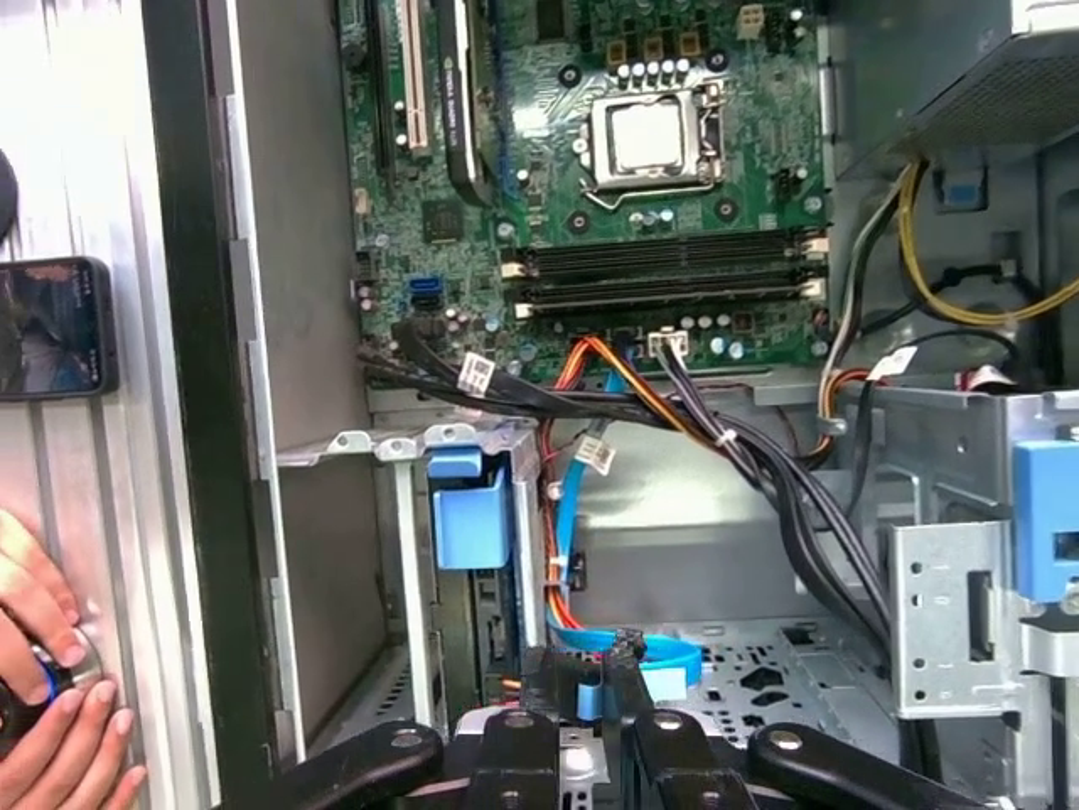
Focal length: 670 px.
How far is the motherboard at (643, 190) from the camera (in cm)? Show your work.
Real span ≈ 24.1 cm
Opposite edges: (354, 190), (825, 190)
Span in the image = 825 - 354 = 471 px
Depth = focal length · real span / span in the image = 670 · 24.1 / 471 = 34.3 cm
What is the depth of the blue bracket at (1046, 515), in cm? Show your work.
Real span ≈ 4.6 cm
Opposite edges: (1046, 441), (1046, 601)
Span in the image = 601 - 441 = 160 px
Depth = focal length · real span / span in the image = 670 · 4.6 / 160 = 19.3 cm
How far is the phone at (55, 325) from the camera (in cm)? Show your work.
Real span ≈ 7.8 cm
Opposite edges: (51, 260), (60, 396)
Span in the image = √((60 - 51)² + (396 - 260)²) = 136 px
Depth = focal length · real span / span in the image = 670 · 7.8 / 136 = 38.4 cm
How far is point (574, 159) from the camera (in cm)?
34.2
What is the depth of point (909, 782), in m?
0.094
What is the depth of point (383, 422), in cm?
37.3
